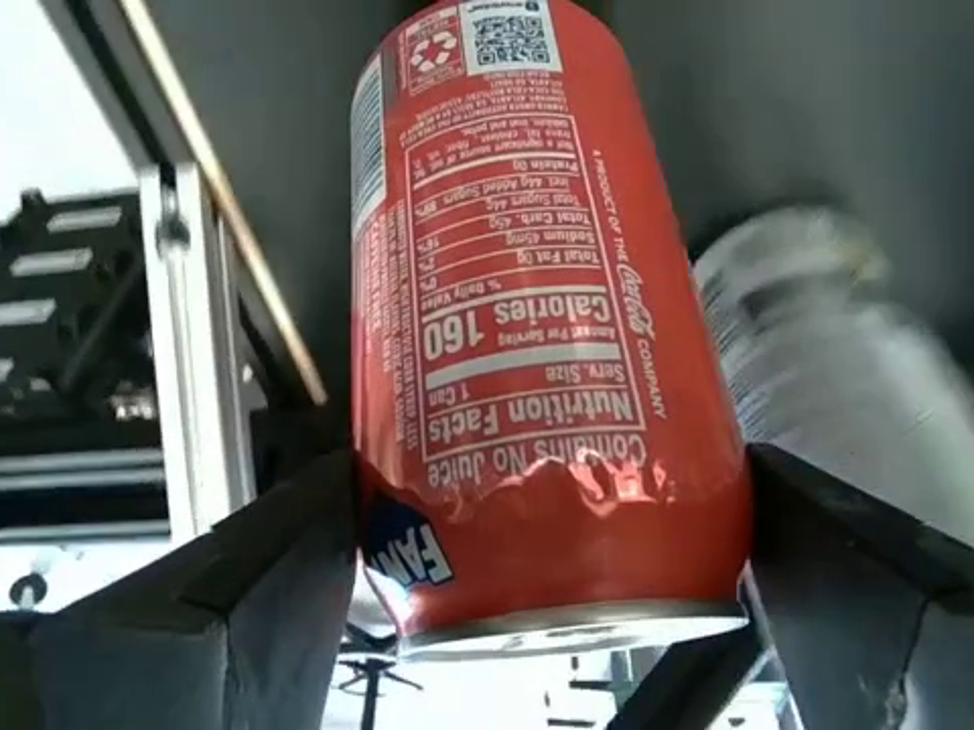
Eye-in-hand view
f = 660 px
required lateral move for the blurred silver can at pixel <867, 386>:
right
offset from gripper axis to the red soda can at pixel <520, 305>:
left by 0.4cm, up by 3.2cm
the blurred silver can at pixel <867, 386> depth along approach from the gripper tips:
4.2cm
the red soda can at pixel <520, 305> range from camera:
9.1cm
